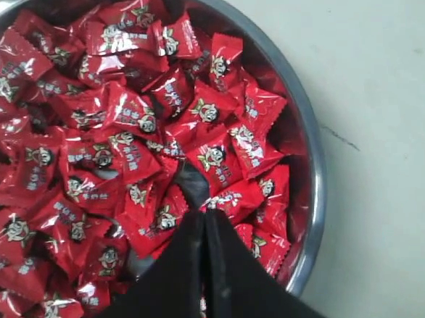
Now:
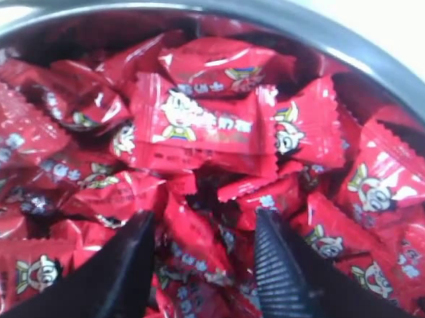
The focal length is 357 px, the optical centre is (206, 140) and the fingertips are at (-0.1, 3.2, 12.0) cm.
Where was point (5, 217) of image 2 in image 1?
[17, 118]
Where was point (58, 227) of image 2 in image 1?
[50, 129]
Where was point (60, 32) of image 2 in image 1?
[45, 6]
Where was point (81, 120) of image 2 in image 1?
[59, 51]
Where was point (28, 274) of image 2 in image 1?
[32, 154]
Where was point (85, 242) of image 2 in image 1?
[67, 137]
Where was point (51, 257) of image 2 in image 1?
[46, 148]
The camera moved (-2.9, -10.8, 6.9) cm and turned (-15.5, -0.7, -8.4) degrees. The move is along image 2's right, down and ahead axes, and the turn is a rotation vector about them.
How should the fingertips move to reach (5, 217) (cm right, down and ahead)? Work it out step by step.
In image 1: (17, 118)
Lens distortion: small
Corrected for the turn = (17, 118) rotated by (15.5, 0.7, 8.4) degrees = (23, -12)
Disparity in y = -12 - 217 = -229 px
Pixels from centre = -12 - 140 = -152 px
Depth = (focal length * move down - pixels from centre * move ahead) / disparity = (357 * (-10.8) - (-152) * 6.9) / (-229) = (-3855.6 - (-1048.8)) / (-229) = -2806.8 / (-229) = 12.3 cm
Right of the camera = (x - centre x) * depth / focal length = (5 - 206) * 12.3 / 357 = -6.9 cm
Down from the camera = (y - centre y) * depth / focal length = (217 - 140) * 12.3 / 357 = 2.7 cm
Offset = (right, down, depth) - fingertips = (-6.9, 2.7, 12.3) - (-0.1, 3.2, 12.0) = (-6.8, -0.5, 0.3) cm
Between the fingers? no
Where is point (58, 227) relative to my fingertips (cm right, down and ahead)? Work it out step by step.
In image 1: (50, 129)
Lens distortion: small
Corrected for the turn = (50, 129) rotated by (15.5, 0.7, 8.4) degrees = (57, 6)
Disparity in y = 6 - 227 = -221 px
Pixels from centre = 6 - 140 = -134 px
Depth = (focal length * move down - pixels from centre * move ahead) / disparity = (357 * (-10.8) - (-134) * 6.9) / (-221) = (-3855.6 - (-924.6)) / (-221) = -2931 / (-221) = 13.3 cm
Right of the camera = (x - centre x) * depth / focal length = (58 - 206) * 13.3 / 357 = -5.5 cm
Down from the camera = (y - centre y) * depth / focal length = (227 - 140) * 13.3 / 357 = 3.2 cm
Offset = (right, down, depth) - fingertips = (-5.5, 3.2, 13.3) - (-0.1, 3.2, 12.0) = (-5.4, 0.0, 1.3) cm
Between the fingers? no
